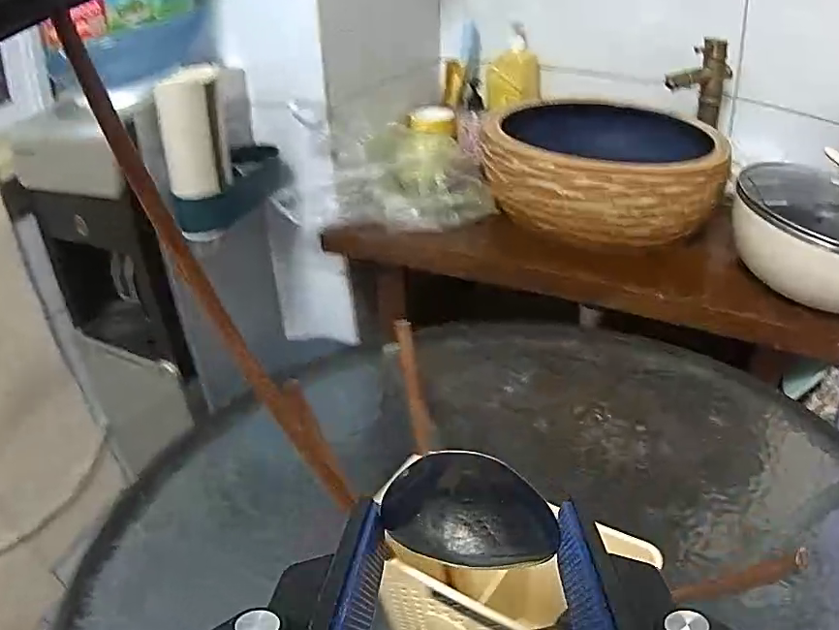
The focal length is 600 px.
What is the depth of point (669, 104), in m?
1.007
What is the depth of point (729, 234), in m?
0.872
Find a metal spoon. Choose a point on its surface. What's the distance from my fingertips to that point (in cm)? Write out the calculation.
Where the fingertips would meet: pixel (471, 523), depth ≈ 12.9 cm
Metal spoon: pixel (460, 509), depth ≈ 12.3 cm
Forward = object depth - fingertip depth = 12.3 - 12.9 = -0.6 cm
Right of the fingertips ≈ -0.2 cm
Down from the fingertips ≈ -0.5 cm
Straight-line distance = sqrt(forward^2 + right^2 + down^2) = sqrt((-0.6)^2 + (-0.2)^2 + (-0.5)^2) = 0.8 cm
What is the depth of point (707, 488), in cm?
50.0
